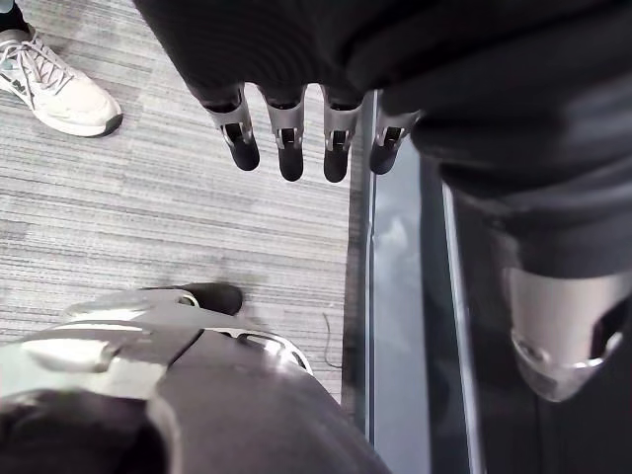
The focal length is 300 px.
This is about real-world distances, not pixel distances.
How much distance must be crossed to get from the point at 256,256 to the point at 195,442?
1.700 feet

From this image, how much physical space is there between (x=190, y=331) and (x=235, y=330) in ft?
0.09

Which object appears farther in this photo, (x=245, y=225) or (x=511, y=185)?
(x=245, y=225)

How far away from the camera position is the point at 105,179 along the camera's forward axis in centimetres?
55.2

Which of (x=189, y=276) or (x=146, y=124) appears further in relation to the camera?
(x=146, y=124)

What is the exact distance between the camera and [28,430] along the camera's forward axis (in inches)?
3.41

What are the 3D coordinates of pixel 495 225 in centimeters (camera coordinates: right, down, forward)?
(4.1, -0.5, 7.3)

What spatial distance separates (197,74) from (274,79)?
22mm

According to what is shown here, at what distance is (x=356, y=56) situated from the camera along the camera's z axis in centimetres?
6.2

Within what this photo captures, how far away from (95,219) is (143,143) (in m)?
0.17

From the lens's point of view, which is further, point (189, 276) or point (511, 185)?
point (189, 276)

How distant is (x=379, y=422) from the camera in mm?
452

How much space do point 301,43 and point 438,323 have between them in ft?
1.73

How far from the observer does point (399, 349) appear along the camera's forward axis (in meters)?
0.49

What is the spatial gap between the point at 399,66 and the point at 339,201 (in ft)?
2.06

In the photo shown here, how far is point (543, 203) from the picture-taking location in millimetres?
60

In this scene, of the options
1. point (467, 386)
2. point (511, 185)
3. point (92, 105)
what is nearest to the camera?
point (511, 185)

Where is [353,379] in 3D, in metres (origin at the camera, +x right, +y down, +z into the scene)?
(0.053, 0.262, 0.592)

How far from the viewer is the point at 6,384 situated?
103 mm

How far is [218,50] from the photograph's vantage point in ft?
0.24

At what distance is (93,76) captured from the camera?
58.9 cm

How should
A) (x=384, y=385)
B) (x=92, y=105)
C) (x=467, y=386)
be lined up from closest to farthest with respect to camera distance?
(x=384, y=385) < (x=467, y=386) < (x=92, y=105)

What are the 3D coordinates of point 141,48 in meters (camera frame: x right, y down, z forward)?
(-0.386, -0.413, 0.631)
